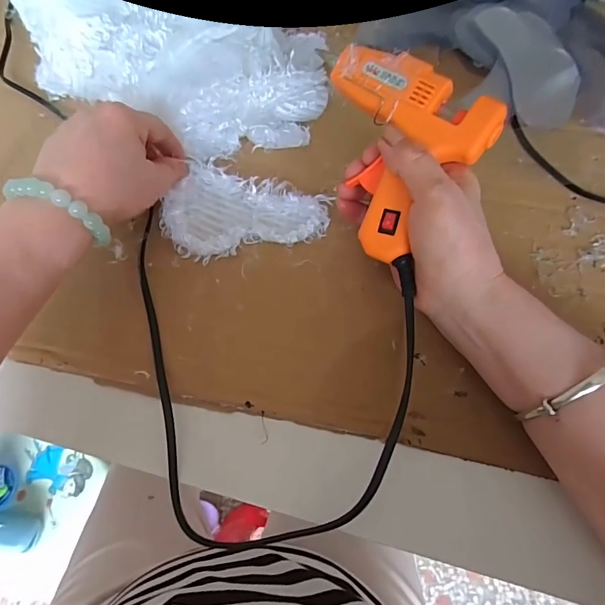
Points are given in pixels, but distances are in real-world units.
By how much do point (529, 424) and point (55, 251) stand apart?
0.925 feet

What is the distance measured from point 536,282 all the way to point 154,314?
0.881 feet

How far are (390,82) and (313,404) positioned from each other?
207 millimetres

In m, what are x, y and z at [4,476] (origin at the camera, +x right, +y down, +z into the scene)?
(-0.501, 0.294, 0.692)

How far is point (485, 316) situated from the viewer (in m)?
0.226

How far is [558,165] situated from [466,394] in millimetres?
216

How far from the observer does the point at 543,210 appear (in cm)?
32.1

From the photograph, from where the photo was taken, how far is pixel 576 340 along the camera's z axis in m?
0.217

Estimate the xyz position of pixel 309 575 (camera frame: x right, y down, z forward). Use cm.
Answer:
(0.5, 19.2, 28.9)

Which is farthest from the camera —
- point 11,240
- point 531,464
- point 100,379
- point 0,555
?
point 0,555

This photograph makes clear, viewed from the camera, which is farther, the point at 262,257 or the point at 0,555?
the point at 0,555

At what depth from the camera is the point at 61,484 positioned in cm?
71.7

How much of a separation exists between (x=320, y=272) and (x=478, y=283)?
11.0 centimetres

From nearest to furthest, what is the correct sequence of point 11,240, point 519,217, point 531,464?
point 11,240 → point 531,464 → point 519,217

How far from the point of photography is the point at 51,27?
0.328m

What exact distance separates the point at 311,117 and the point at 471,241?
0.200 meters

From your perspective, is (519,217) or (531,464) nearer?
(531,464)

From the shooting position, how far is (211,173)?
33.3cm

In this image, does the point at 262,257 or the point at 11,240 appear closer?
the point at 11,240

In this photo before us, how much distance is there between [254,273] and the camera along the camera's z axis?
299 mm

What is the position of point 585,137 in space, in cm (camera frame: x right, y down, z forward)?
(24.1, -14.1, 35.0)

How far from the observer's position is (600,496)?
201mm

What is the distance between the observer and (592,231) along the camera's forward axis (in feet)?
1.011
